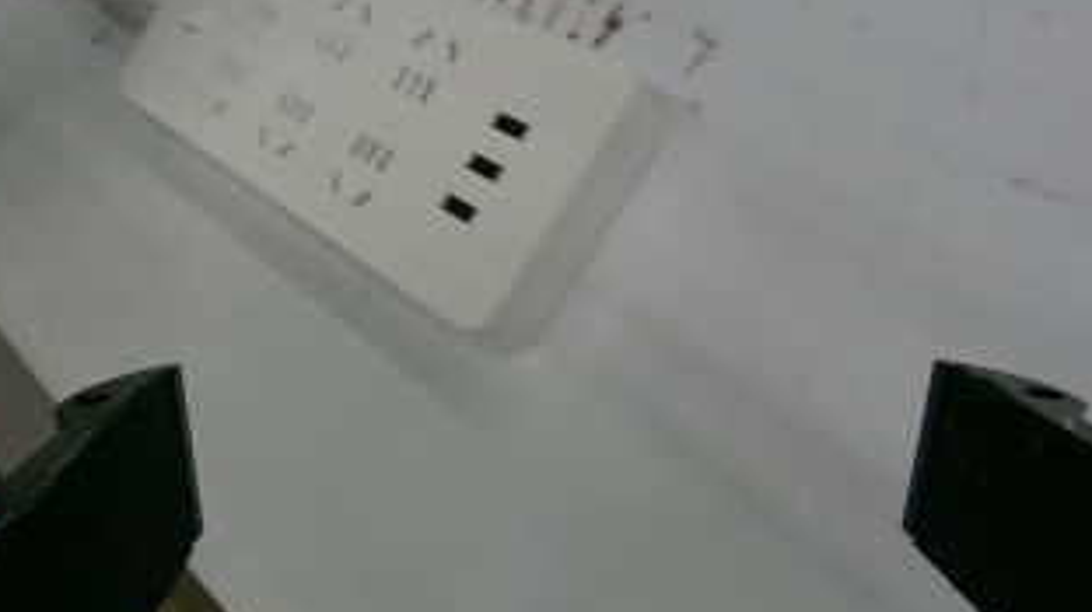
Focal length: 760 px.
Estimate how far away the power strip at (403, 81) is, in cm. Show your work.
True span ≈ 8.4 cm
Edges: (318, 230), (451, 0)
Span in pixels = sqrt((451 - 318)^2 + (230 - 0)^2) = 266 px
Depth = focal length * true span / span in pixels = 760 * 8.4 / 266 = 24.0 cm
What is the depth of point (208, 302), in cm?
30.3
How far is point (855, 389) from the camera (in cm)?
19.0
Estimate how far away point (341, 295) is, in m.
0.273
